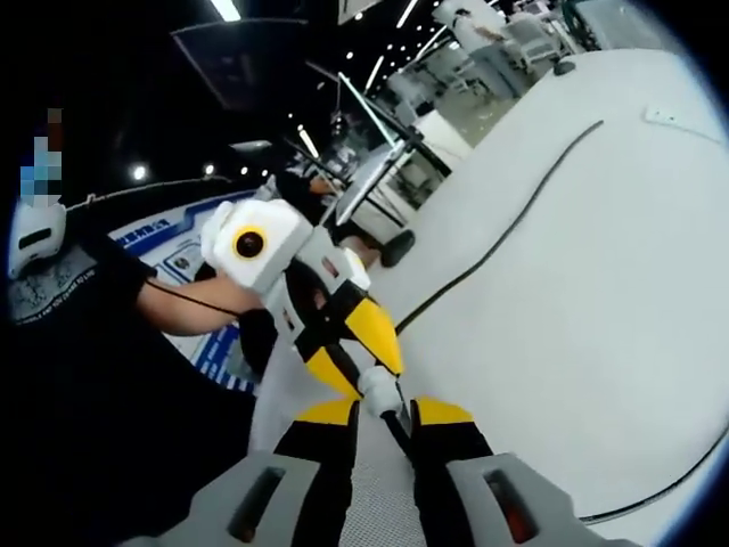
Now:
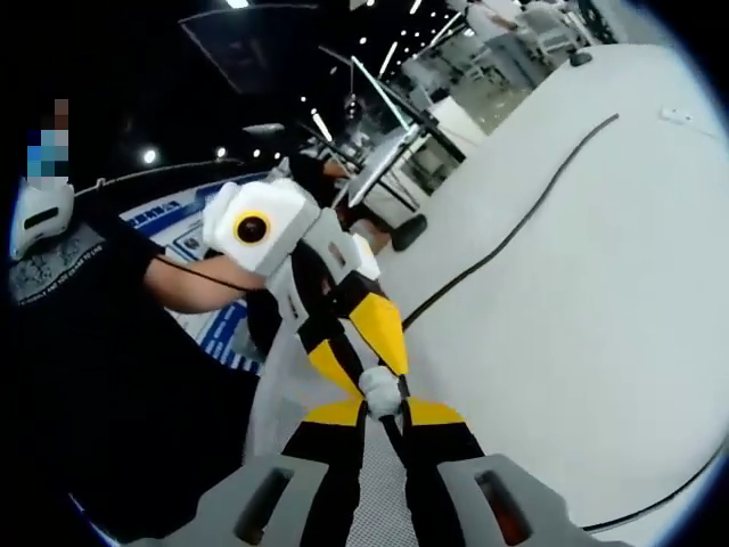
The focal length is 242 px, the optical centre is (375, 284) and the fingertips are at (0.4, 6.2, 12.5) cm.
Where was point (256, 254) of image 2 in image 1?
[254, 269]
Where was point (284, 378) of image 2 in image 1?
[280, 397]
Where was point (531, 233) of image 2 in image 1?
[517, 240]
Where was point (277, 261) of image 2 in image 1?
[272, 277]
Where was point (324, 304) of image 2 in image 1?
[319, 315]
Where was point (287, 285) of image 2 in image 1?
[282, 300]
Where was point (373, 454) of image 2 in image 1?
[366, 453]
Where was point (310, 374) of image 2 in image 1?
[305, 391]
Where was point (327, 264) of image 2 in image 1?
[321, 277]
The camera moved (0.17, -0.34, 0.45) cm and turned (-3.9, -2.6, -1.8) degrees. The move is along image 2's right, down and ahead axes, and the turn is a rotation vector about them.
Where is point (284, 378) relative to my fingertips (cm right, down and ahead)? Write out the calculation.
Same point in image 1: (280, 397)
Lens distortion: too large to triangulate
Depth by eye ≈ 27.5 cm
Right of the camera ≈ -11.6 cm
Down from the camera ≈ 12.1 cm
Offset = (right, down, depth) - fingertips = (-11.6, 12.1, 27.5) - (0.4, 6.2, 12.5) = (-12.0, 5.9, 15.0) cm
Between the fingers? no
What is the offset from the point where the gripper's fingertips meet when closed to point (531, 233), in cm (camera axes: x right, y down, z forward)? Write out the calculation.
Same point in image 1: (517, 240)
Lens distortion: too large to triangulate
Depth by eye ≈ 25.1 cm
Right of the camera ≈ 19.4 cm
Down from the camera ≈ -6.4 cm
Offset = (right, down, depth) - fingertips = (19.4, -6.4, 25.1) - (0.4, 6.2, 12.5) = (19.0, -12.6, 12.6) cm
Between the fingers? no
